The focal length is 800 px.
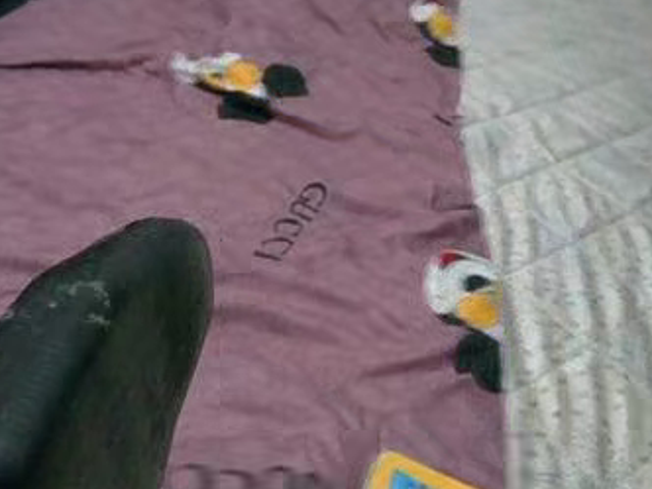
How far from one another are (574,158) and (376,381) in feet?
1.356

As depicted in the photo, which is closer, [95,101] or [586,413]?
[586,413]

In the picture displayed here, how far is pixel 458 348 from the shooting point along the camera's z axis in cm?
56.4

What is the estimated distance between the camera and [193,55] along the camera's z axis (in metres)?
0.805

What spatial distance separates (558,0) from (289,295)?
2.588 ft

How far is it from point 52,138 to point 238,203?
0.550ft

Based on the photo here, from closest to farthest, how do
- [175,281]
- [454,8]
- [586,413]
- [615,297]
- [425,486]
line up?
[175,281] → [425,486] → [586,413] → [615,297] → [454,8]

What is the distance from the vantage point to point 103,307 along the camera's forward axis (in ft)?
0.244

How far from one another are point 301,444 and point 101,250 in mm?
375

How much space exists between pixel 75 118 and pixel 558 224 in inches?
17.40

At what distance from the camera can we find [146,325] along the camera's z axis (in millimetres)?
83

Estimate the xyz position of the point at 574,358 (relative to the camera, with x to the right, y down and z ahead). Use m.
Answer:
(0.192, 0.089, 0.607)

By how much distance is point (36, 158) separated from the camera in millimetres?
658

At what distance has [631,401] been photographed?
1.905ft

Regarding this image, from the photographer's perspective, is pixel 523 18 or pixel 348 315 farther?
pixel 523 18

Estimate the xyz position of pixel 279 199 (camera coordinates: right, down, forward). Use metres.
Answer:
(-0.037, -0.037, 0.664)

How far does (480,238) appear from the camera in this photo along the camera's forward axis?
683 millimetres

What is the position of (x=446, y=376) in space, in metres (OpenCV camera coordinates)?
(0.083, 0.090, 0.546)

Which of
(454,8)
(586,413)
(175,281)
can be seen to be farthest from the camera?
(454,8)

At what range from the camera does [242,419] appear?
1.493 feet

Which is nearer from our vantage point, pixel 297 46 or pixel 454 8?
pixel 297 46

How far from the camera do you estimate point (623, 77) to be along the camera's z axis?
3.242 ft

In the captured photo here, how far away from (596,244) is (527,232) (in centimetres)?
6.6
